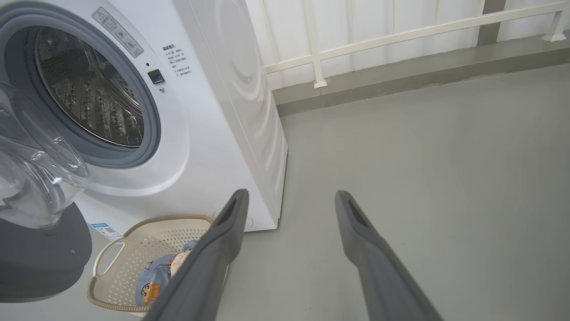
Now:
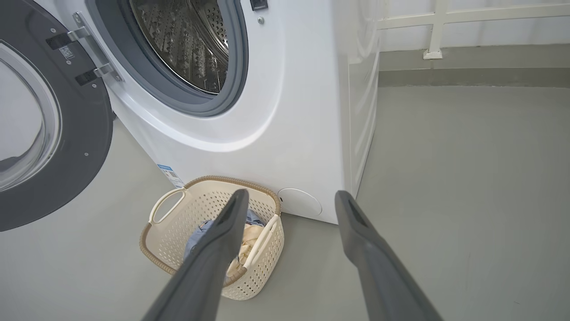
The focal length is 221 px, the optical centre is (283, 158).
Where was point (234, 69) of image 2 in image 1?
[149, 125]
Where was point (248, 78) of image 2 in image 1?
[162, 130]
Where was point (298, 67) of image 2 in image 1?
[196, 116]
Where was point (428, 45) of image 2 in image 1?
[315, 77]
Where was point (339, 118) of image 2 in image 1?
[236, 145]
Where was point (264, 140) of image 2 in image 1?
[187, 174]
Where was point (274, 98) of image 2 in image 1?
[185, 141]
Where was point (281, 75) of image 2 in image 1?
[186, 123]
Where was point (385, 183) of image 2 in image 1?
[300, 188]
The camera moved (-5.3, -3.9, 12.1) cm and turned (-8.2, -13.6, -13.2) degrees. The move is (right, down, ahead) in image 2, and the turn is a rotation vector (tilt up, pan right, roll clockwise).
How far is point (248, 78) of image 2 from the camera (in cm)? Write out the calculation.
Match in image 1: (162, 130)
Lens distortion: small
With the camera's turn undone = (162, 130) rotated by (8.2, 13.6, 13.2) degrees = (232, 81)
Shift in x = 232 − 248 = -16 px
Pixels from centre = 232 − 283 = -51 px
Depth = (focal length × move right − pixels from centre × move ahead) / shift = (221 × (-5.3) − (-51) × 12.1) / (-16) = (-1171.3 − (-617.1)) / (-16) = -554.2 / (-16) = 34.6 cm
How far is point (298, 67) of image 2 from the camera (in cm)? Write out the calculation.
Match in image 1: (196, 116)
Lens distortion: small
With the camera's turn undone = (196, 116) rotated by (8.2, 13.6, 13.2) degrees = (265, 73)
Shift in x = 265 − 298 = -33 px
Pixels from centre = 265 − 283 = -18 px
Depth = (focal length × move right − pixels from centre × move ahead) / shift = (221 × (-5.3) − (-18) × 12.1) / (-33) = (-1171.3 − (-217.8)) / (-33) = -953.5 / (-33) = 28.9 cm
